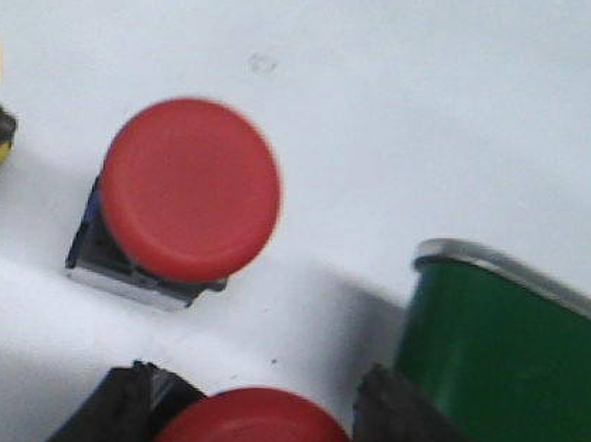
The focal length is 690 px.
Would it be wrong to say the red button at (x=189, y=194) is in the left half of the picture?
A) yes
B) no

B

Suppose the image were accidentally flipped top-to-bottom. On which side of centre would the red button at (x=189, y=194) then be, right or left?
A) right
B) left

B

